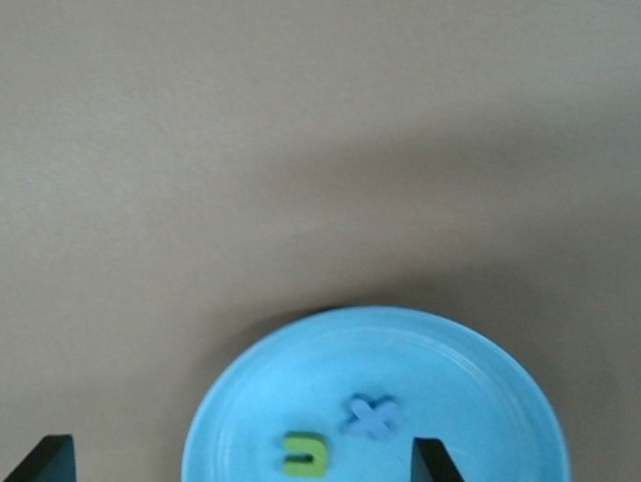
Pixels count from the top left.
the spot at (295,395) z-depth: 31 centimetres
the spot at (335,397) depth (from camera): 31 centimetres
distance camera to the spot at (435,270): 31 centimetres
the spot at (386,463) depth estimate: 32 centimetres
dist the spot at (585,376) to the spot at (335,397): 14 centimetres
